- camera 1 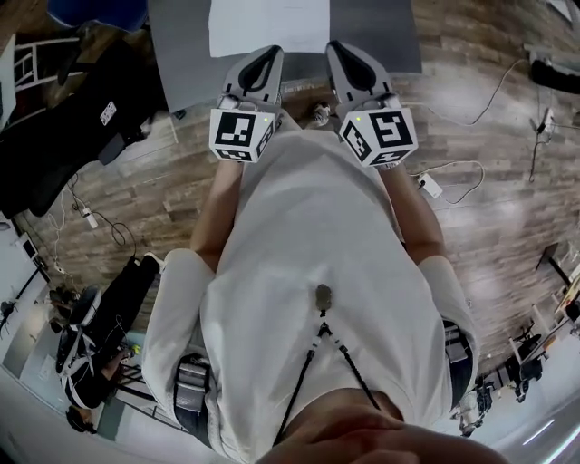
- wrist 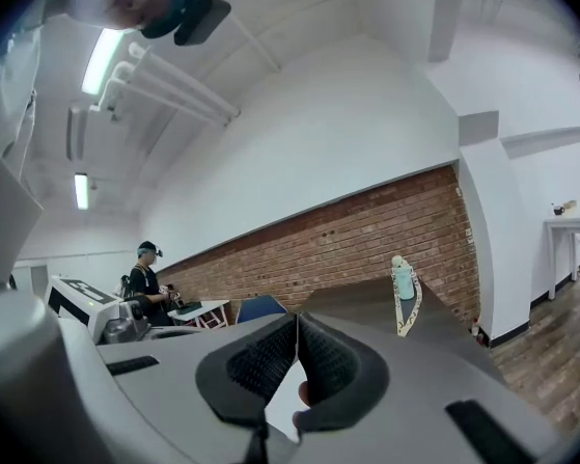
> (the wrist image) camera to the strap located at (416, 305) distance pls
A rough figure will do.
Somewhere near 23 in.
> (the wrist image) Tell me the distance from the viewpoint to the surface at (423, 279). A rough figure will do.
That's 40 in.
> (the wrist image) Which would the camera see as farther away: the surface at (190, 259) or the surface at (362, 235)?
The farther one is the surface at (190, 259).
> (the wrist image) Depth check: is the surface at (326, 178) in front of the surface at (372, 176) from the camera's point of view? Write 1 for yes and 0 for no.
0
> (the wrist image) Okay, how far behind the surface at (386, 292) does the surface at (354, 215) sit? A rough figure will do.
The surface at (354, 215) sits 17 in further back.
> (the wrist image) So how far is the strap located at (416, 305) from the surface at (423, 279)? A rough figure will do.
Roughly 26 in in a straight line.
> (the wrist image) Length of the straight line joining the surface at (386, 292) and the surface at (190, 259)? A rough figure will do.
Straight line: 111 in.
